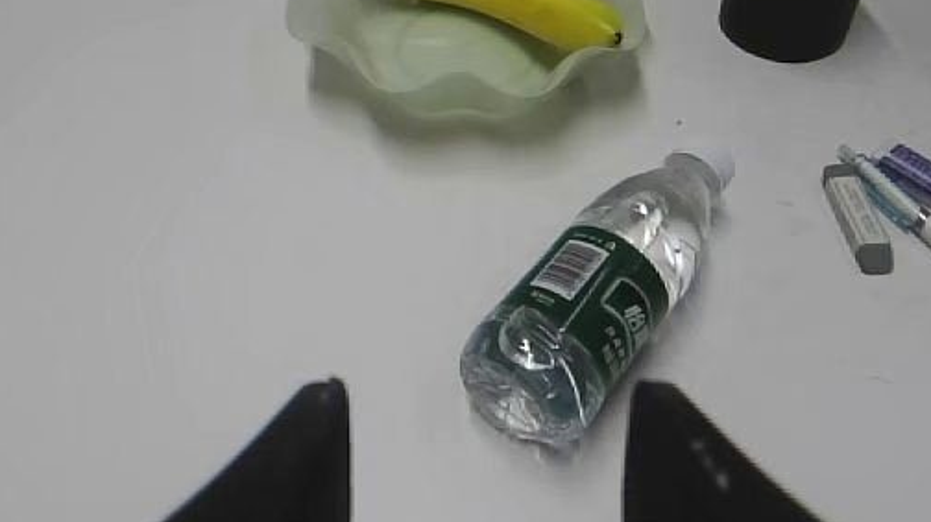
[request] Does the bottle at (545, 360) measure less than 20 mm from side to side?
[reply] no
[request] Of the bottle at (545, 360) and the white cap at (713, 154), which is a longer way from the camera?
[reply] white cap
[request] Estimate depth: the eraser at (845, 190). I need it in millimetres. Just the number.
[reply] 471
